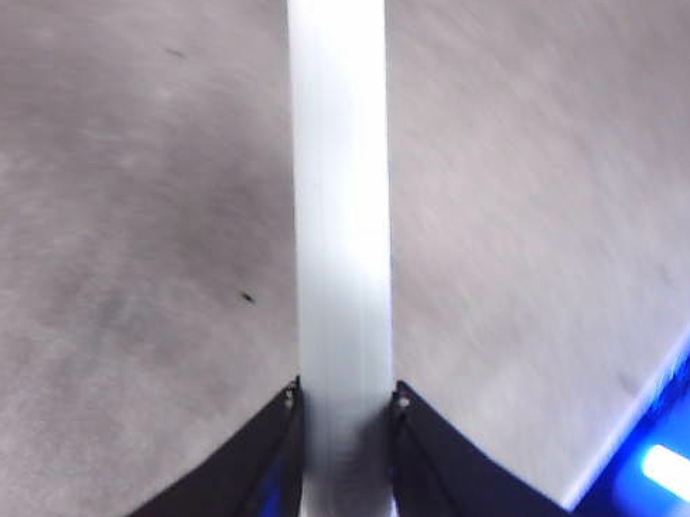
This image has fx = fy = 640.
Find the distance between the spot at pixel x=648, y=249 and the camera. 10.3 inches.
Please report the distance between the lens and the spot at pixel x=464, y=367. 10.3 inches.
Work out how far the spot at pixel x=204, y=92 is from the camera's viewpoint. 11.7 inches.
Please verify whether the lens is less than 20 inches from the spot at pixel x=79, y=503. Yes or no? Yes.
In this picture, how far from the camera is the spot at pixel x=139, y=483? 10.6 inches.
